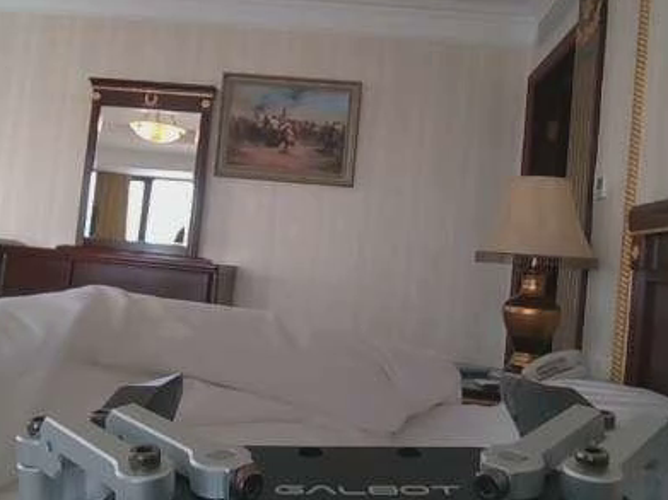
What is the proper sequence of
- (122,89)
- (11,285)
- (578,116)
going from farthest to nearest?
1. (122,89)
2. (11,285)
3. (578,116)

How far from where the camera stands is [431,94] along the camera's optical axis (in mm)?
3782

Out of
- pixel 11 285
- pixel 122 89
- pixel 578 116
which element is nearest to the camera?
pixel 578 116

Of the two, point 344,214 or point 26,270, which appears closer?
point 26,270

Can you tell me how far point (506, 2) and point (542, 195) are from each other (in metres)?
1.783

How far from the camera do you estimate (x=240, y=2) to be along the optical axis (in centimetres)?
382.7

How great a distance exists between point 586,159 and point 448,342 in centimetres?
143.4

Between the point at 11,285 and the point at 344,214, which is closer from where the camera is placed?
the point at 11,285

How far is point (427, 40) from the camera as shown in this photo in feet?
12.436

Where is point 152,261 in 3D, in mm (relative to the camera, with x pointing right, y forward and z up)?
(-907, 3328, -60)

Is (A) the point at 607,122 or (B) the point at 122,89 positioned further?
(B) the point at 122,89

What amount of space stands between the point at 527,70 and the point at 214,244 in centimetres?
201.8

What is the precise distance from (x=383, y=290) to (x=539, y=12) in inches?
68.81

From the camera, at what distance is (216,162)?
12.463ft

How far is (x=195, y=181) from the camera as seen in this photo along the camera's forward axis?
377.1 cm

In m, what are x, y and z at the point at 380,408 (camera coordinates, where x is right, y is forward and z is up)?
(0.083, 1.228, -0.289)

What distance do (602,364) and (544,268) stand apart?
1.286 feet

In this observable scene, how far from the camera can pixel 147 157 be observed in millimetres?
3788

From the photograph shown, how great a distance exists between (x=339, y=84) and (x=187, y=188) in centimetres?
104.7

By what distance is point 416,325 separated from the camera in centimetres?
374.3

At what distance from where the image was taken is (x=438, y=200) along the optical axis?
3763 mm

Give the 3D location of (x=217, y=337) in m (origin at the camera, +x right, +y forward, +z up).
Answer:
(-0.146, 0.840, -0.109)

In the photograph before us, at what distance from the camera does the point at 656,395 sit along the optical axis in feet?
5.487
